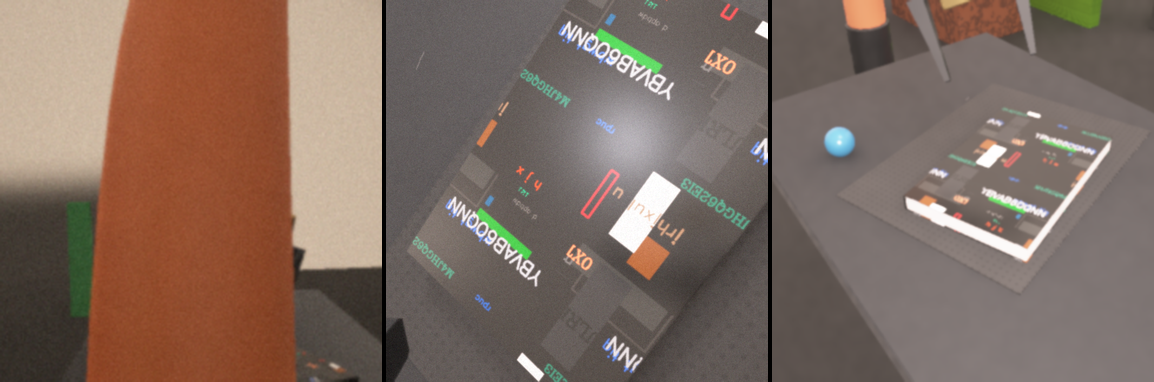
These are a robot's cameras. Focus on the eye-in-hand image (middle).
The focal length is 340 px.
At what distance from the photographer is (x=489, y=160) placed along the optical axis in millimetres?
224

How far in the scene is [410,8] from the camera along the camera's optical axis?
282 mm

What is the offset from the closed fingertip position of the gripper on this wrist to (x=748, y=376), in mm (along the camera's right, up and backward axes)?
(93, -66, -97)

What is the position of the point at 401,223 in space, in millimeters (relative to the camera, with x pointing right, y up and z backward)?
(-137, -26, -272)

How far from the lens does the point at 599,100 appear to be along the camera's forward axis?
203 mm

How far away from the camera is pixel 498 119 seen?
8.80 inches

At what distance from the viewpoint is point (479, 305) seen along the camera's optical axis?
22.0 centimetres

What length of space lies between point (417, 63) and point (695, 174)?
0.765ft

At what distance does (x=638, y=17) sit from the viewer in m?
0.199

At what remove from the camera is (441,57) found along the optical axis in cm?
27.0

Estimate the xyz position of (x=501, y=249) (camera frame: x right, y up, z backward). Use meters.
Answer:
(-0.048, -0.037, -0.217)

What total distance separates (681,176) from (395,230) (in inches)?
8.72

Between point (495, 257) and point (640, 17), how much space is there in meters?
0.171

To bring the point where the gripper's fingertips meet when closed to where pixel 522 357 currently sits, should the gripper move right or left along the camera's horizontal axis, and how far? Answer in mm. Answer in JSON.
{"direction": "left", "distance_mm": 37}

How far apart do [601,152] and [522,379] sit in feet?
0.527

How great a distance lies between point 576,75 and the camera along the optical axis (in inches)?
8.21

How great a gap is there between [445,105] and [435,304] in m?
0.150

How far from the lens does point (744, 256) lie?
0.193 m

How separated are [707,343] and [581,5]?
217 mm

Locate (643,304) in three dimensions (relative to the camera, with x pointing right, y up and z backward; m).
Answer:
(0.037, -0.063, -0.188)
